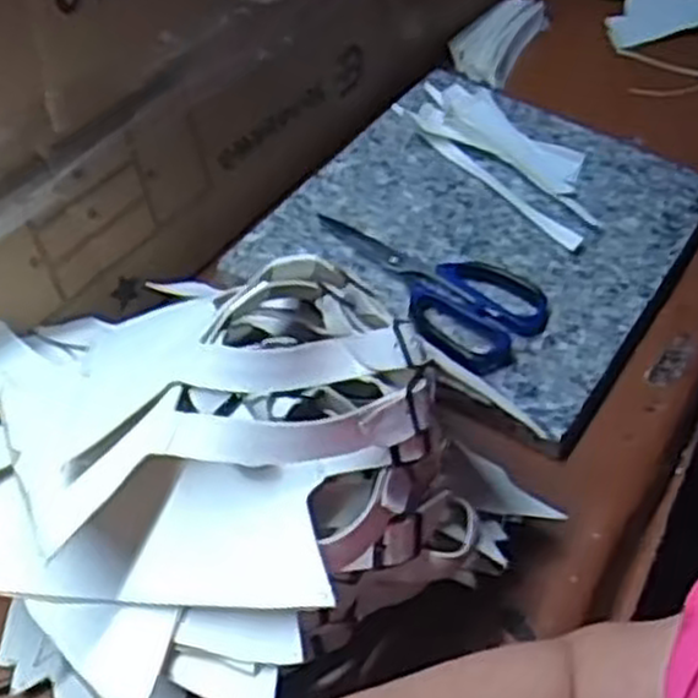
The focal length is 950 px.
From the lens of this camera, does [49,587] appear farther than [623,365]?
No

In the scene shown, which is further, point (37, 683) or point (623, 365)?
point (623, 365)

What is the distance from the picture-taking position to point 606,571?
1.792 feet

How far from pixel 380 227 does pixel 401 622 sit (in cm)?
31.0

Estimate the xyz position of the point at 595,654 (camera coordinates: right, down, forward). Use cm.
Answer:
(9.6, 11.9, 36.8)

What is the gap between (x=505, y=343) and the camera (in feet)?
2.022

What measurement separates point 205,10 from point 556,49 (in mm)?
445

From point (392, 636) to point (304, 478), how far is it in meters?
0.144

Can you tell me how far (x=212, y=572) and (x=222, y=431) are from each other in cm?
5.8

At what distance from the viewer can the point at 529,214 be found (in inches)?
27.91

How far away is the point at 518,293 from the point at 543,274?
0.090 ft

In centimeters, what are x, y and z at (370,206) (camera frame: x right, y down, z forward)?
(1.6, -10.9, 72.5)

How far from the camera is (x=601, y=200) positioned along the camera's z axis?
72.6 centimetres

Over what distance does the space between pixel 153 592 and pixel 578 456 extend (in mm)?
290

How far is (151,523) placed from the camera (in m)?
0.426

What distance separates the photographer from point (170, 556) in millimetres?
407

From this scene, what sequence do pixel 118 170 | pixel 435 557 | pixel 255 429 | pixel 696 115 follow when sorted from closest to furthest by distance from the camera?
pixel 255 429
pixel 435 557
pixel 118 170
pixel 696 115

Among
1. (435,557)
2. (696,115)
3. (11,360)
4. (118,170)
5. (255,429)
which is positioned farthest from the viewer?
(696,115)

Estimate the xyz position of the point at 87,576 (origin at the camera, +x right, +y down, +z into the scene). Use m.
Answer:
(-0.114, 0.099, 0.423)

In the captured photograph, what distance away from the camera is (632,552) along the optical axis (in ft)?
1.848

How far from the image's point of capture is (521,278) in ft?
2.175

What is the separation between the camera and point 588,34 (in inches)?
36.95

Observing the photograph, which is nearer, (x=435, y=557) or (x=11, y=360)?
(x=435, y=557)
